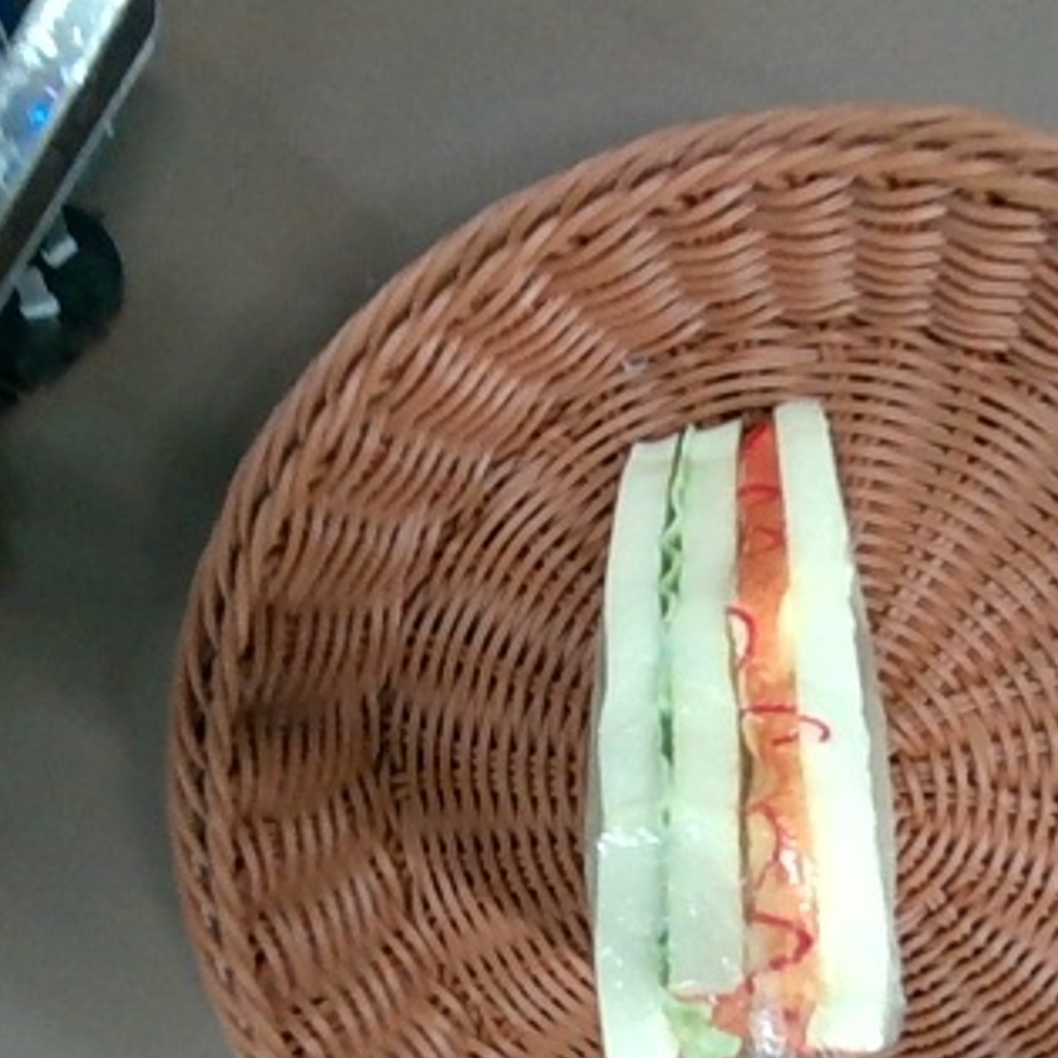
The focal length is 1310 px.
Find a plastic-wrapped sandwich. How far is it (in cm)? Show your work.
Position in the image: (743, 861)
Endpoints: (595, 786), (884, 770)
Size in the image = sqrt((884 - 595)^2 + (786 - 770)^2) = 289 px
Actual size: about 5.4 cm
Distance = focal length * actual size / size in the image = 1310 * 5.4 / 289 = 24.5 cm
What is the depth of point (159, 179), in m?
0.32
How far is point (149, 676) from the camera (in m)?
0.35
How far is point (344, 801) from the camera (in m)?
0.33
